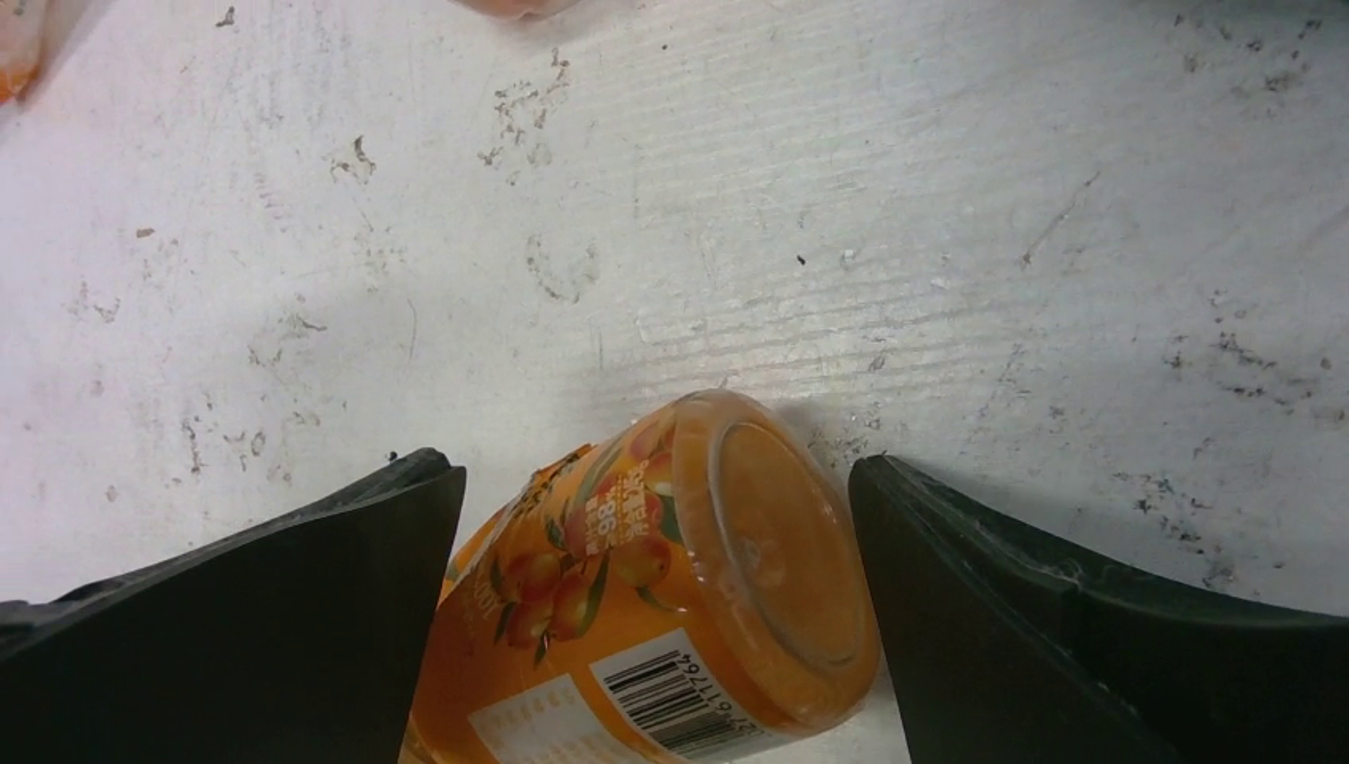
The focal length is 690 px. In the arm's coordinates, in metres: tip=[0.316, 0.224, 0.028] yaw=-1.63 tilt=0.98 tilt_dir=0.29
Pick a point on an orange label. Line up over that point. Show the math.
Orange label: pixel (583, 669)
Spot straight below the gripper: (655, 465)
Offset right in the picture ≈ 0.008 m, ignoring height (the point only appears left of the landing spot because of the viewpoint)
Offset up in the picture ≈ -0.029 m
Picture right, in the arm's axes = (cos(yaw), sin(yaw)) = (cos(-1.63), sin(-1.63)) = (-0.059, -0.998)
Picture up, in the arm's axes = (-sin(yaw), cos(yaw)) = (0.998, -0.059)
Move = offset right × picture right + offset up × picture up = 0.008 × (-0.059, -0.998) + (-0.029) × (0.998, -0.059) = (-0.029, -0.006) m
Goal = tip + move = (0.316, 0.224) + (-0.029, -0.006) = (0.287, 0.218) m
Distance to move = √((-0.029)² + (-0.006)²) = 0.030 m
Lined up to begin with (within 0.02 m)? 0.030 ≥ 0.02, so no
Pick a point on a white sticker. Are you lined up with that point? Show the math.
White sticker: pixel (662, 688)
Spot straight below the gripper: (655, 465)
Offset right in the picture ≈ 0.021 m
Offset up in the picture ≈ -0.030 m
Picture right, in the arm's axes = (cos(yaw), sin(yaw)) = (cos(-1.63), sin(-1.63)) = (-0.059, -0.998)
Picture up, in the arm's axes = (-sin(yaw), cos(yaw)) = (0.998, -0.059)
Move = offset right × picture right + offset up × picture up = 0.021 × (-0.059, -0.998) + (-0.030) × (0.998, -0.059) = (-0.031, -0.019) m
Goal = tip + move = (0.316, 0.224) + (-0.031, -0.019) = (0.285, 0.205) m
Distance to move = √((-0.031)² + (-0.019)²) = 0.036 m
Lined up (within 0.02 m)? 0.036 ≥ 0.02, so no
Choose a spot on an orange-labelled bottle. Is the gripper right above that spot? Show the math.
Orange-labelled bottle: pixel (653, 629)
Spot straight below the gripper: (655, 465)
Offset right in the picture ≈ 0.020 m
Offset up in the picture ≈ -0.020 m
Picture right, in the arm's axes = (cos(yaw), sin(yaw)) = (cos(-1.63), sin(-1.63)) = (-0.059, -0.998)
Picture up, in the arm's axes = (-sin(yaw), cos(yaw)) = (0.998, -0.059)
Move = offset right × picture right + offset up × picture up = 0.020 × (-0.059, -0.998) + (-0.020) × (0.998, -0.059) = (-0.021, -0.019) m
Goal = tip + move = (0.316, 0.224) + (-0.021, -0.019) = (0.295, 0.205) m
Distance to move = √((-0.021)² + (-0.019)²) = 0.028 m
Lined up (within 0.02 m)? 0.028 ≥ 0.02, so no
